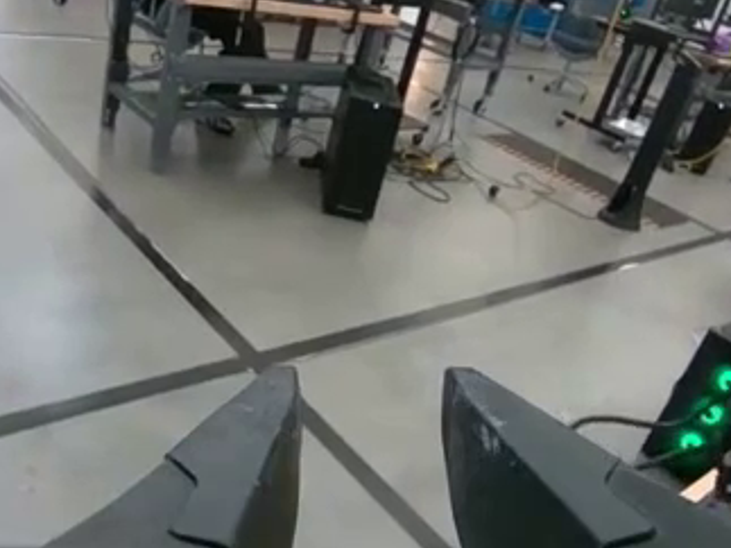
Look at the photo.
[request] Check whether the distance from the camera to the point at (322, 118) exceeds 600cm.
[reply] no
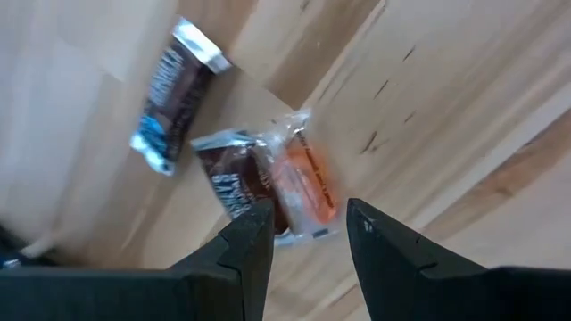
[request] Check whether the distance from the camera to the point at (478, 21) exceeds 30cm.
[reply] no
